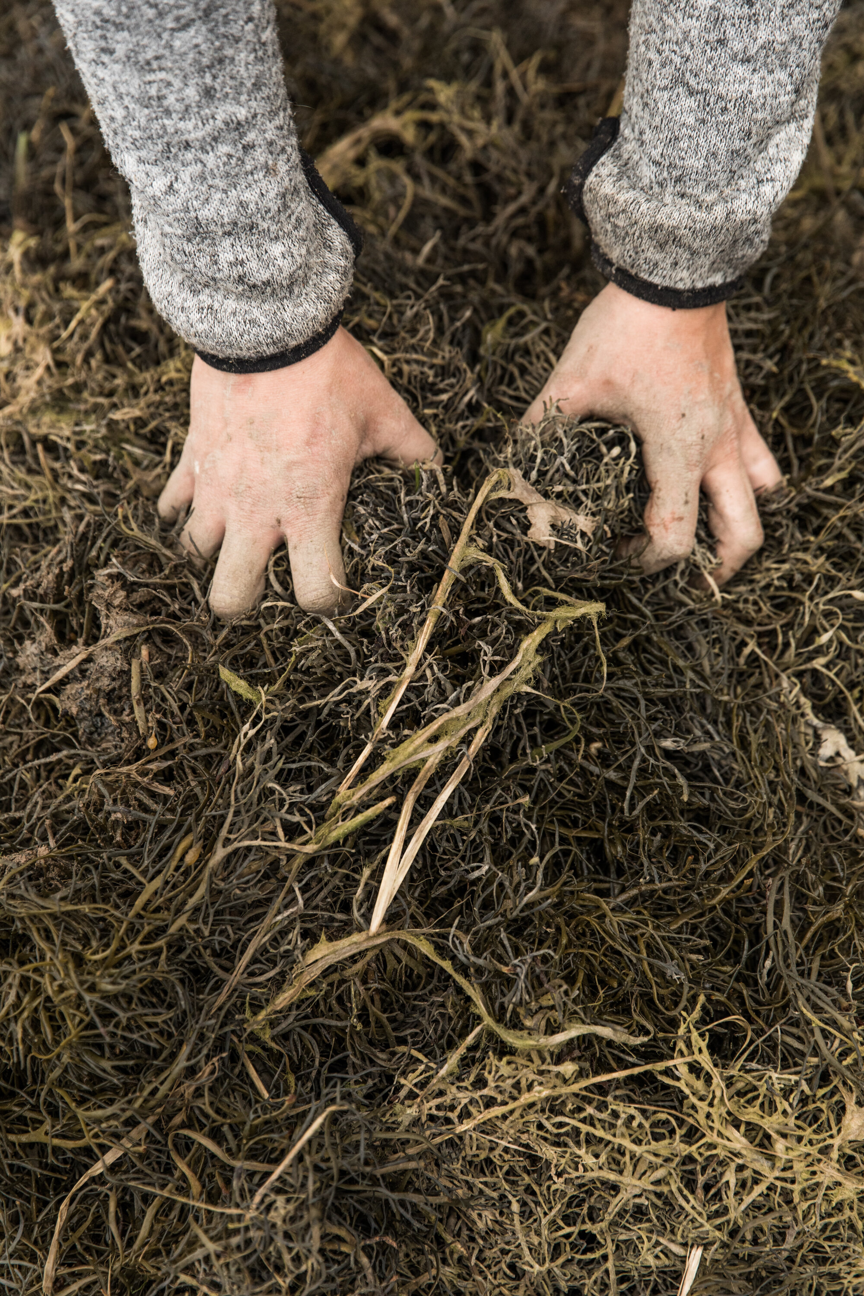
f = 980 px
Question: Who's farther from the camera here, the spot at pixel (849, 971) or the spot at pixel (106, 366)?
Answer: The spot at pixel (106, 366)

Question: How far away does the pale dried stalk near (473, 718) sit from the point where this was shot? Roughly is fine. Don't use digits.
Answer: Forty-nine centimetres

Question: What's the distance to the spot at pixel (146, 621) from the camera position? Roughly is fine. Don't use digits.
Answer: Fifty-five centimetres

Question: 70 centimetres — is the spot at pixel (481, 633) closer than that to the camera? (yes/no)
Answer: Yes

Question: If you stretched a string from the pale dried stalk near (473, 718) straight to the spot at pixel (106, 366), how long would it be? Roughly is fine. Don't use digits.
Answer: Thirty-seven centimetres

Question: Please estimate how far the spot at pixel (481, 633) lies from the spot at pixel (849, 971). Roughly is fine. Don't use digits.
Answer: Twenty-seven centimetres

